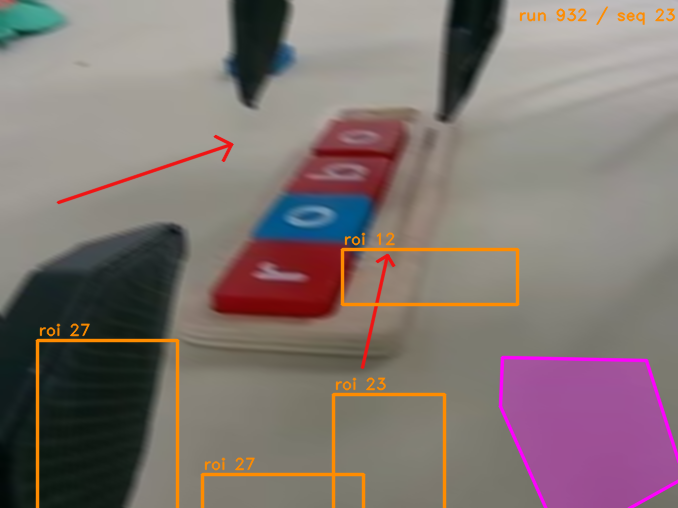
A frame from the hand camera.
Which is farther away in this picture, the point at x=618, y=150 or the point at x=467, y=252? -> point at x=618, y=150
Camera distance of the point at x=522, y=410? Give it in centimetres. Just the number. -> 15.6
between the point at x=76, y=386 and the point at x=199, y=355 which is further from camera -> point at x=199, y=355
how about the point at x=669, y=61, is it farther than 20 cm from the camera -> yes
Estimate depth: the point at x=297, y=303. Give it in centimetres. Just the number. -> 18.4
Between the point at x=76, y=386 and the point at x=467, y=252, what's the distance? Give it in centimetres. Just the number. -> 16.0
